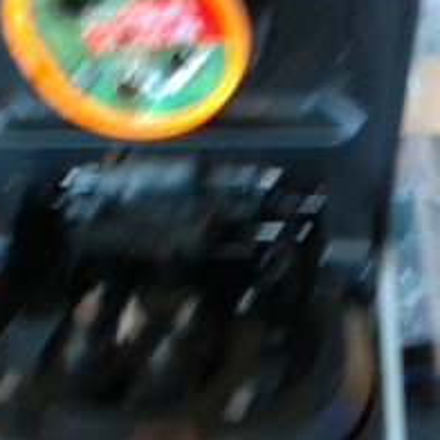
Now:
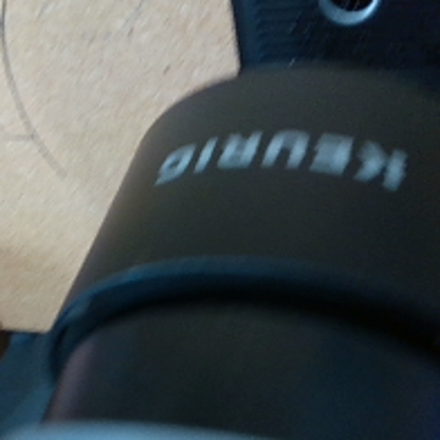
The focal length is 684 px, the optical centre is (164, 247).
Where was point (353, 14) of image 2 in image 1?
out of view
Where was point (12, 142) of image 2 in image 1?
out of view
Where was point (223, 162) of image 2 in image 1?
out of view
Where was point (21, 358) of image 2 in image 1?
out of view
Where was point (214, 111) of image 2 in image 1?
out of view
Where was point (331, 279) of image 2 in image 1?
out of view
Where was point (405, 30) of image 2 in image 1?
out of view
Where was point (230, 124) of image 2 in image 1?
out of view
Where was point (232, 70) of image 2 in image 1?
out of view
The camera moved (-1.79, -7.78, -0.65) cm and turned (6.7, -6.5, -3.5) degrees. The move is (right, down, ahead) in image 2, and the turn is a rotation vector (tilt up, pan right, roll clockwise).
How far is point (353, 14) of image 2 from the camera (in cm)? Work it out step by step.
Match in image 1: out of view, so can't triangulate
Depth ~ 33.8 cm
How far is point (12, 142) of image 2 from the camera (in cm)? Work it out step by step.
Match in image 1: out of view, so can't triangulate
Depth ~ 50.2 cm
